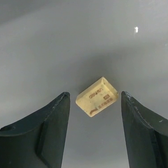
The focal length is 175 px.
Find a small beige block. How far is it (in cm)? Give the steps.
Pixel: (97, 96)
Edges: (82, 109), (112, 86)
Apparent size = √((112 - 82)² + (109 - 86)²) = 38 px
Physical size ≈ 3.5 cm
Distance = focal length · physical size / apparent size = 175 · 3.5 / 38 = 16.1 cm
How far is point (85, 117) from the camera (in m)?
0.178
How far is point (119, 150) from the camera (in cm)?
19.4
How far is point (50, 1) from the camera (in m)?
0.132
